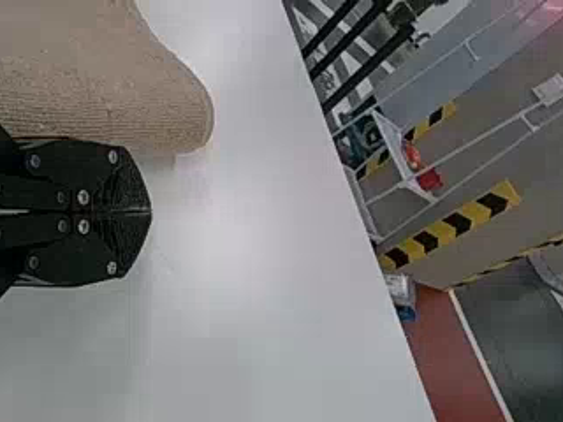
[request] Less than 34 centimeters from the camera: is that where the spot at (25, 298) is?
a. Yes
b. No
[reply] a.
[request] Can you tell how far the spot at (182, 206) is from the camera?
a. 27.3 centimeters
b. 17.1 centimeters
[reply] a.
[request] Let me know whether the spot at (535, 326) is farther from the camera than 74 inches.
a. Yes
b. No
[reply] a.
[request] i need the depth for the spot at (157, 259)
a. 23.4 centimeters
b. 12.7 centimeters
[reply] a.
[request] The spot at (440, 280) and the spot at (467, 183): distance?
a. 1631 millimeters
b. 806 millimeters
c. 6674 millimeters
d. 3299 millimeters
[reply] b.
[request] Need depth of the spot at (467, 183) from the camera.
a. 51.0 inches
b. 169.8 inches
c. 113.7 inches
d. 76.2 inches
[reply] d.
